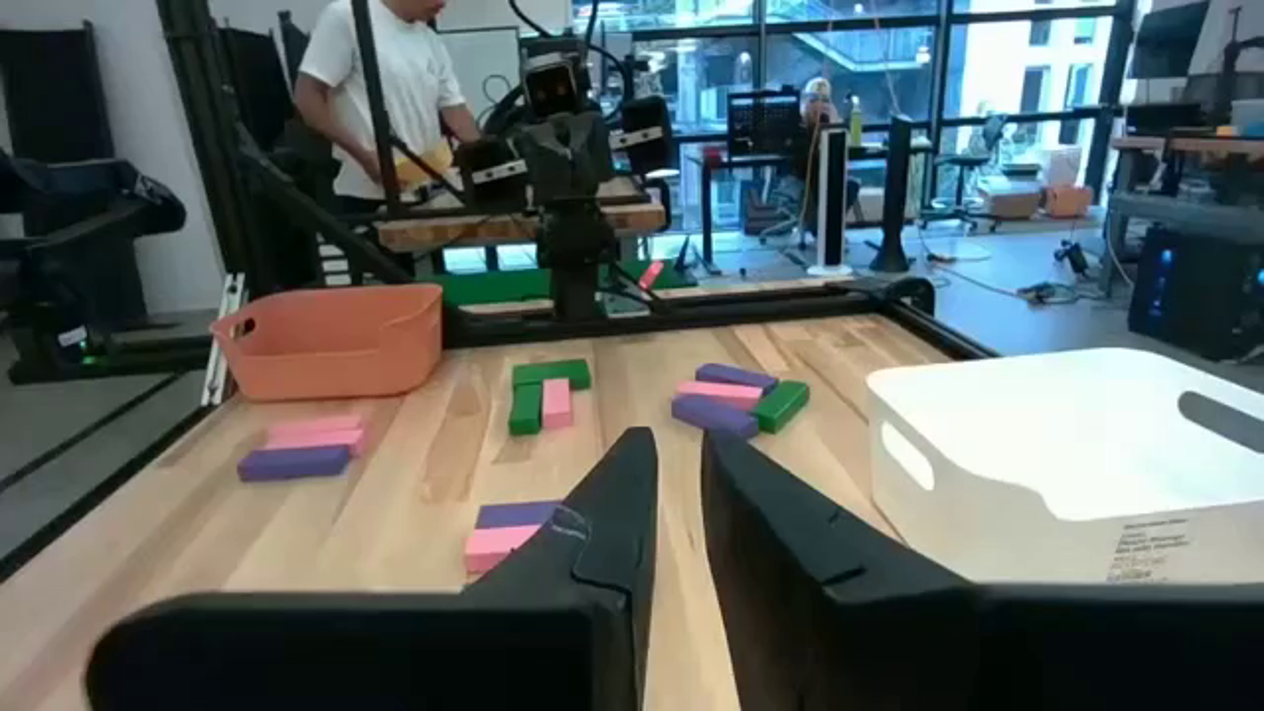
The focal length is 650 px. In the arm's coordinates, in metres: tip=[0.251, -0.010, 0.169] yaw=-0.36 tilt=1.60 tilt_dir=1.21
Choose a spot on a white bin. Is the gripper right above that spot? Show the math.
White bin: pixel (1152, 486)
Going straight down, the gripper lands: below the picture
Offset right in the picture ~ 0.310 m
Offset up in the picture ~ 0.255 m
Picture right, in the arm's axes = (cos(yaw), sin(yaw)) = (cos(-0.36), sin(-0.36)) = (0.936, -0.352)
Picture up, in the arm's axes = (-sin(yaw), cos(yaw)) = (0.352, 0.936)
Move = offset right * picture right + offset up * picture up = 0.310 * (0.936, -0.352) + 0.255 * (0.352, 0.936) = (0.380, 0.130) m
Target = tip + move = (0.251, -0.010) + (0.380, 0.130) = (0.631, 0.120) m
Distance to move = sqrt(0.380**2 + 0.130**2) = 0.402 m
Lined up (within 0.02 m)? 0.402 >= 0.02, so no
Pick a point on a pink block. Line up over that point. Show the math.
Pink block: pixel (739, 395)
Going straight down, the gripper lands: below the picture
Offset right in the picture ~ 0.075 m
Offset up in the picture ~ 0.406 m
Picture right, in the arm's axes = (cos(yaw), sin(yaw)) = (cos(-0.36), sin(-0.36)) = (0.936, -0.352)
Picture up, in the arm's axes = (-sin(yaw), cos(yaw)) = (0.352, 0.936)
Move = offset right * picture right + offset up * picture up = 0.075 * (0.936, -0.352) + 0.406 * (0.352, 0.936) = (0.213, 0.354) m
Target = tip + move = (0.251, -0.010) + (0.213, 0.354) = (0.464, 0.344) m
Distance to move = sqrt(0.213**2 + 0.354**2) = 0.413 m
Lined up already (within 0.02 m)? 0.413 >= 0.02, so no
